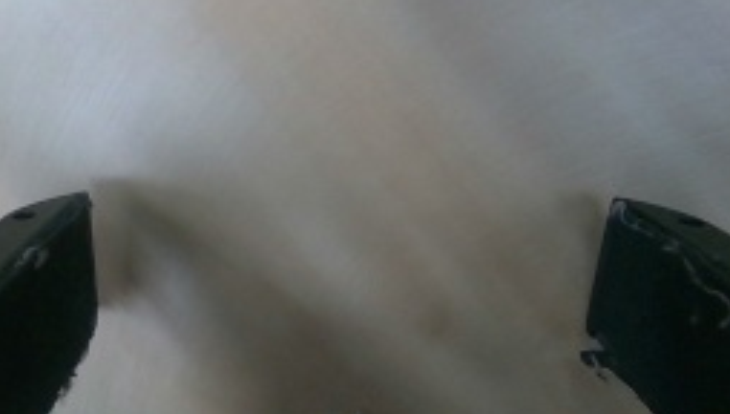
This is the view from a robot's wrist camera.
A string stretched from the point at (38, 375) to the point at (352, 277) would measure 0.051 meters.
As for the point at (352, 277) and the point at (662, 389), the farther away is the point at (352, 277).
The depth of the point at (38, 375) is 0.071 meters.
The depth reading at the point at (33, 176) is 0.096 meters.
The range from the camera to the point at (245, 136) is 0.098 meters.
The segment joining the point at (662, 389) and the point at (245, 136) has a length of 0.067 meters.
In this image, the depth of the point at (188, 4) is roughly 0.093 meters.
